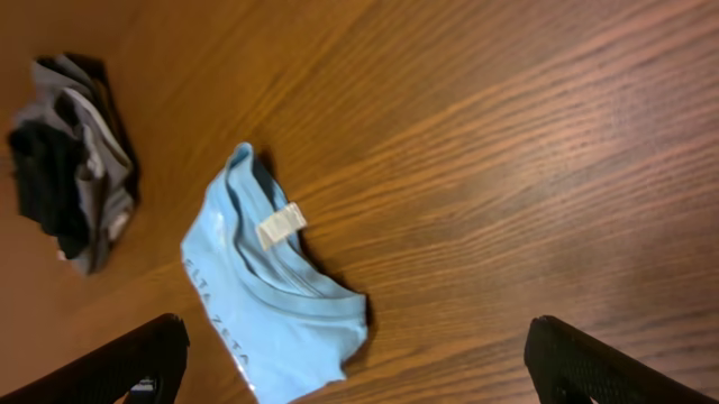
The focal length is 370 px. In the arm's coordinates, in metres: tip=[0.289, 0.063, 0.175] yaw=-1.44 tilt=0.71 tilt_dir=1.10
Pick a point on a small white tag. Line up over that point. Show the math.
Small white tag: pixel (285, 222)
Spot straight below the gripper: (514, 242)
Offset right in the picture ≈ -0.207 m
Offset up in the picture ≈ -0.001 m
Picture right, in the arm's axes = (cos(yaw), sin(yaw)) = (cos(-1.44), sin(-1.44)) = (0.130, -0.991)
Picture up, in the arm's axes = (-sin(yaw), cos(yaw)) = (0.991, 0.130)
Move = offset right · picture right + offset up · picture up = -0.207 · (0.130, -0.991) + (-0.001) · (0.991, 0.130) = (-0.028, 0.205) m
Target = tip + move = (0.289, 0.063) + (-0.028, 0.205) = (0.261, 0.268) m
Length of the move = √((-0.028)² + 0.205²) = 0.207 m
Lined up already (within 0.02 m)? 0.207 ≥ 0.02, so no
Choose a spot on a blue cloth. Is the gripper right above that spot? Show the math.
Blue cloth: pixel (285, 315)
Spot straight below the gripper: (514, 242)
Offset right in the picture ≈ -0.174 m
Offset up in the picture ≈ -0.077 m
Picture right, in the arm's axes = (cos(yaw), sin(yaw)) = (cos(-1.44), sin(-1.44)) = (0.130, -0.991)
Picture up, in the arm's axes = (-sin(yaw), cos(yaw)) = (0.991, 0.130)
Move = offset right · picture right + offset up · picture up = -0.174 · (0.130, -0.991) + (-0.077) · (0.991, 0.130) = (-0.099, 0.162) m
Target = tip + move = (0.289, 0.063) + (-0.099, 0.162) = (0.190, 0.225) m
Length of the move = √((-0.099)² + 0.162²) = 0.190 m
Lined up (within 0.02 m)? 0.190 ≥ 0.02, so no
